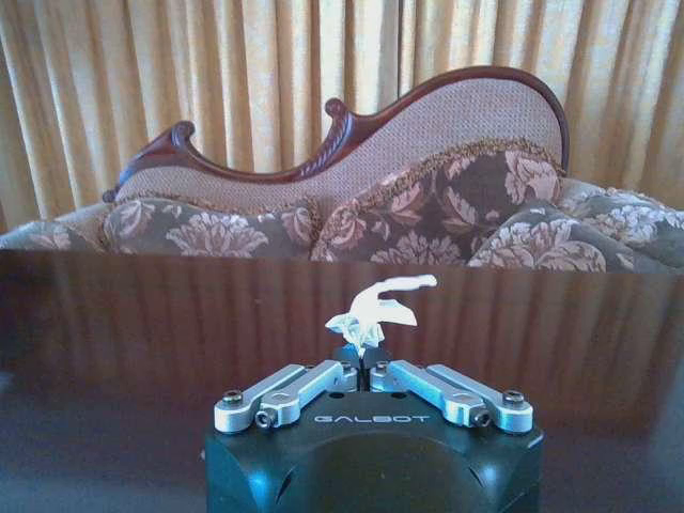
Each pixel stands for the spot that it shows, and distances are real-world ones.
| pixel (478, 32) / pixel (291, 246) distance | 130.7 cm |
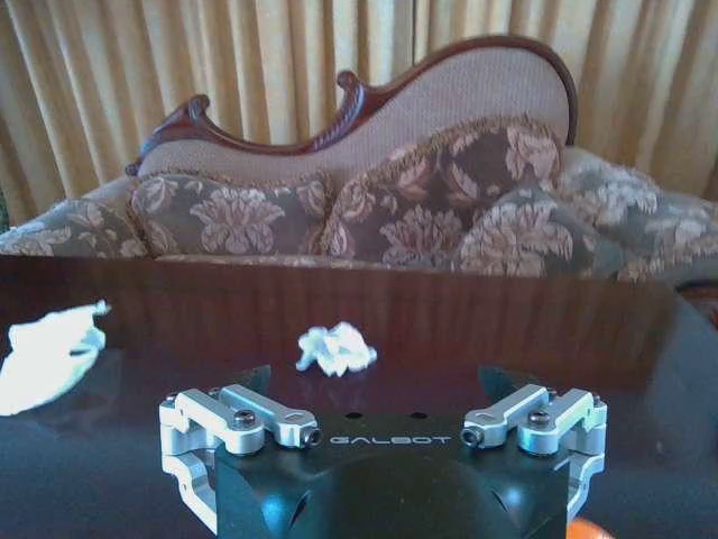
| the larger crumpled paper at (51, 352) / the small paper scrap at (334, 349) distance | 23.5 cm |
